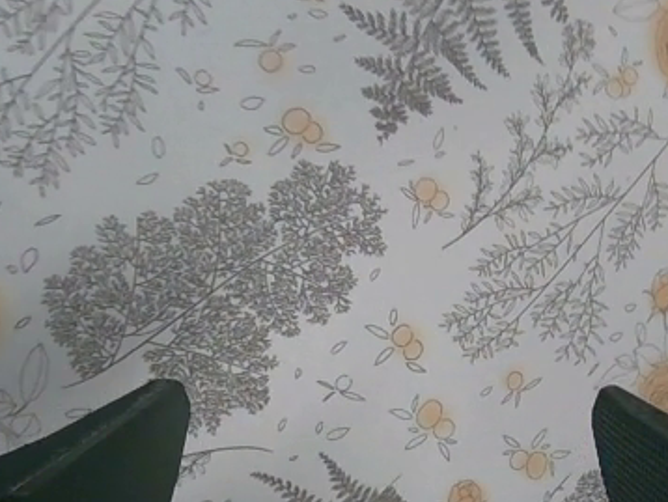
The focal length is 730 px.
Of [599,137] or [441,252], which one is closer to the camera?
[441,252]

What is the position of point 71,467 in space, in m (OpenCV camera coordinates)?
(-0.036, 0.030, 0.100)

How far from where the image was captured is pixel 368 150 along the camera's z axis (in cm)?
29.7

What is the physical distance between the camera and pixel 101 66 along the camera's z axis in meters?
0.268

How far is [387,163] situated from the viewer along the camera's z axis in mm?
299

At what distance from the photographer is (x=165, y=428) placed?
0.140 m

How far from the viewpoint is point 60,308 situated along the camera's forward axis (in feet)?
0.870

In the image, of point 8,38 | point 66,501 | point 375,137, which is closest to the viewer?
point 66,501

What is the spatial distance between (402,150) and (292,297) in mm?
75

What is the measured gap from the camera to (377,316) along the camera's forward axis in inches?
11.78

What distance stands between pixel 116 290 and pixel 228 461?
0.078 metres

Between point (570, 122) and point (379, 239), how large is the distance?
0.342 ft

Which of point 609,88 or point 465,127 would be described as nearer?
point 465,127

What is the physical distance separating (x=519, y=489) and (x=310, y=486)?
0.324 ft

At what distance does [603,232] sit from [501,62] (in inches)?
3.55

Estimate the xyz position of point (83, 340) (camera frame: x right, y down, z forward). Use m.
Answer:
(-0.089, 0.032, 0.267)

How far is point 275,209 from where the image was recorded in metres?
0.287

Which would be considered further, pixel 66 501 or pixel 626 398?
pixel 626 398

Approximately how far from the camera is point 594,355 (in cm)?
33.0

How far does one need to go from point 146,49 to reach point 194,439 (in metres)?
0.144

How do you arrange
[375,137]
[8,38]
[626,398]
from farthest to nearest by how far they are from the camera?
[375,137], [8,38], [626,398]

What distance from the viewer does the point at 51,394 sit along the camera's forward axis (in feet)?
0.867

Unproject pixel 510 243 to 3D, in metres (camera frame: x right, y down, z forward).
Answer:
(0.077, -0.003, 0.316)
